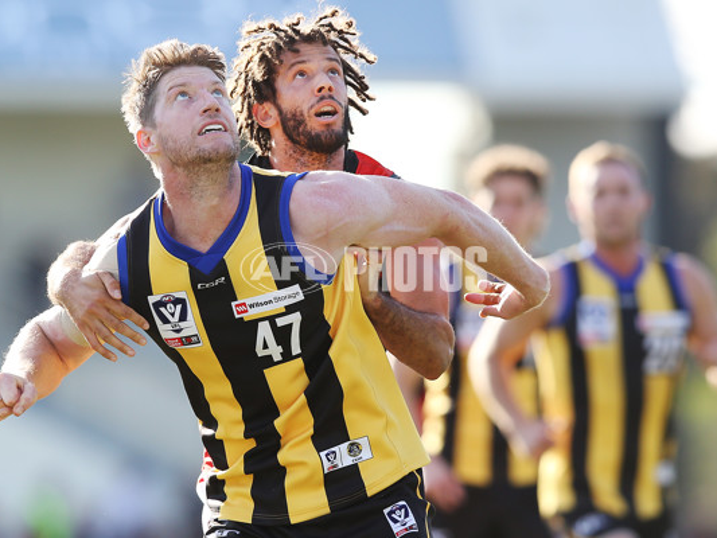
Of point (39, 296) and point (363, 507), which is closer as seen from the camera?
point (363, 507)

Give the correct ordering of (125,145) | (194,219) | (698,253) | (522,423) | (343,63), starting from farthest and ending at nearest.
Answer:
(698,253), (125,145), (522,423), (343,63), (194,219)

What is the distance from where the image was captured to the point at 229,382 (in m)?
9.99

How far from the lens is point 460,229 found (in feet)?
31.9

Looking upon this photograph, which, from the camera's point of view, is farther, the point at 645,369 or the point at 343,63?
the point at 645,369

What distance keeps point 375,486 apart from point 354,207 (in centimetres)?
118

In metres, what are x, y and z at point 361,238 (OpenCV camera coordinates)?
(0.01, -0.11, 9.66)

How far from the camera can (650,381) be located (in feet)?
54.6

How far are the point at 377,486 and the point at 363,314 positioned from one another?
666 mm

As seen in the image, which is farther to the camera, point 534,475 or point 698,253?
point 698,253

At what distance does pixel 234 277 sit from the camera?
962 centimetres

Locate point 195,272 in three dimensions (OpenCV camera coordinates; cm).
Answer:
(-58, 1, 965)

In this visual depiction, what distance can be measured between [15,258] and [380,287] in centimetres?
2702

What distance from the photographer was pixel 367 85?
1187cm

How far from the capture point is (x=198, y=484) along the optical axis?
35.4ft

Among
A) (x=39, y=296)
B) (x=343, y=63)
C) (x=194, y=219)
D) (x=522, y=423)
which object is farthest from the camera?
(x=39, y=296)

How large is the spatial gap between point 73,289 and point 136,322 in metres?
0.26

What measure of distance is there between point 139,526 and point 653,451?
51.1ft

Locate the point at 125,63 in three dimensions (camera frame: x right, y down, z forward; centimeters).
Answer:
(-324, -286, 3785)

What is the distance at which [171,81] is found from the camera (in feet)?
32.5

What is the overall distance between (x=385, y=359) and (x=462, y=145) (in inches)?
1754

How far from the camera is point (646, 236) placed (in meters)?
44.8

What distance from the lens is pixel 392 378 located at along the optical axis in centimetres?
1052
